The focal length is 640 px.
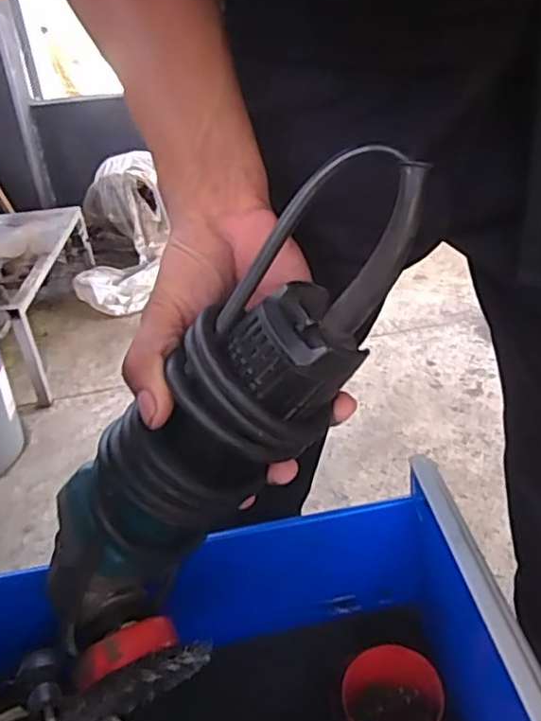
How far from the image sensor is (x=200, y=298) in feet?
1.139

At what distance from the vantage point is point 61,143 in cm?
228.4

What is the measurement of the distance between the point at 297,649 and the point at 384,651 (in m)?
0.074

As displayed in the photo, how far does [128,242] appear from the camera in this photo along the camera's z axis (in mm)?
2149

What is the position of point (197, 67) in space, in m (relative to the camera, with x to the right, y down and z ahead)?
(-0.043, -0.170, 0.362)

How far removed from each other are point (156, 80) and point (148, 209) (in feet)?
5.831

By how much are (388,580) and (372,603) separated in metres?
0.023

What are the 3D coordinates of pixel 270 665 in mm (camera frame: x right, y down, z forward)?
(1, 228, 512)

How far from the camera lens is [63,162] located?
228.5 centimetres

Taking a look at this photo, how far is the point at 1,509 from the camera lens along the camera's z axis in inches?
50.49

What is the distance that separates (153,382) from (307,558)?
0.288 meters

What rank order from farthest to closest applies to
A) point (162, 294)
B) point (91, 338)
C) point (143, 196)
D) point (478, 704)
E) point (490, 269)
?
point (143, 196) → point (91, 338) → point (490, 269) → point (478, 704) → point (162, 294)

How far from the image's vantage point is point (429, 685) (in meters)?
0.457

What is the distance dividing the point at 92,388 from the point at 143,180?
0.845 metres

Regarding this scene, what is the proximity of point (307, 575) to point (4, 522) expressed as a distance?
883mm

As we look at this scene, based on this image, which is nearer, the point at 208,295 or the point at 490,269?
the point at 208,295

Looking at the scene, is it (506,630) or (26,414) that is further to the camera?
(26,414)

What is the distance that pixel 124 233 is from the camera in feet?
7.031

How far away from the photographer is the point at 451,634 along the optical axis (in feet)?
1.509

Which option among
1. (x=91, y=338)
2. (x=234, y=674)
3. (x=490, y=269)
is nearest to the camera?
(x=490, y=269)

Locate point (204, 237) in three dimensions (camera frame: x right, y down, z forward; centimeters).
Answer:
(-3.6, -6.9, 35.6)

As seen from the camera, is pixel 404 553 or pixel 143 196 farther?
pixel 143 196

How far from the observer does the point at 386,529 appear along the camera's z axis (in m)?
0.521
